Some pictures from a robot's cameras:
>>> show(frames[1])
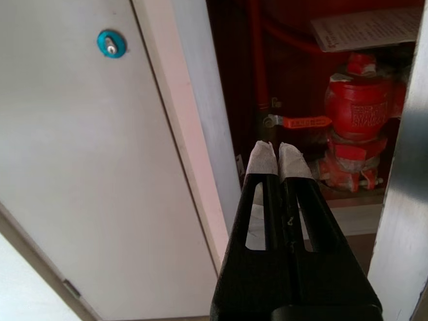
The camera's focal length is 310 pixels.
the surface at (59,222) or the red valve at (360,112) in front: the red valve at (360,112)
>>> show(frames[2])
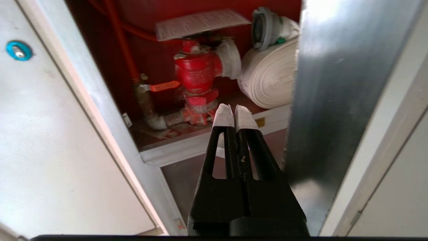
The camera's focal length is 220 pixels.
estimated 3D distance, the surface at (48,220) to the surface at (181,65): 931 mm
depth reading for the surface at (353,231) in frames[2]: 909 mm
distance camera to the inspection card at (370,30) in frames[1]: 389 mm
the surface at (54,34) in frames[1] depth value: 599 mm
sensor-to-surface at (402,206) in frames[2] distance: 652 mm
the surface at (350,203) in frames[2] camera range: 832 mm
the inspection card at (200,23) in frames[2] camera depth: 480 mm
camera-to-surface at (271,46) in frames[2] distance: 578 mm
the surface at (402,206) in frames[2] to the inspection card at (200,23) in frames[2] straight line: 784 mm
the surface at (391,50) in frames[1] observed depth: 461 mm
